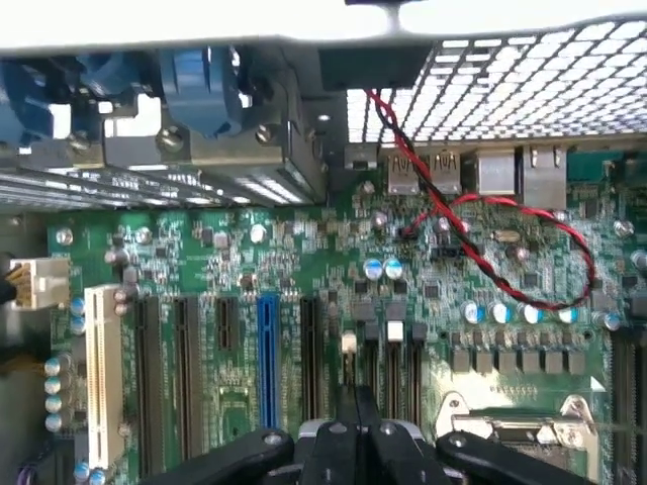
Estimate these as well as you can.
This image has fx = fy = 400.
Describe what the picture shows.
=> A black gripper reaches over a green computer motherboard inside a metal case, with a twisted red and black cable looping above the board.
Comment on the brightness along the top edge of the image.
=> The top edge is very bright and overexposed.
how far away is the point at column 240, row 292 from the camera in this shot
(in cm) Reply in plain English.
=> I'd say 19.8 cm.
Is the camera more than 9 cm away from the point at column 577, row 441?
=> Yes.
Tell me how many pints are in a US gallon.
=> There are 8 pints in a US gallon.
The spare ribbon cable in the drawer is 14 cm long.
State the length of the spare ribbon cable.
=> 14 cm
Which is nearer in depth, the point at column 245, row 99 or the point at column 148, row 434? Reply in plain English.
=> The closer one is the point at column 245, row 99.
So how far away from us is the motherboard @ column 302, row 272 in this picture, in cm? Reply in plain English.
=> Its depth is about 19.6 cm.
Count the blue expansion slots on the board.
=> One
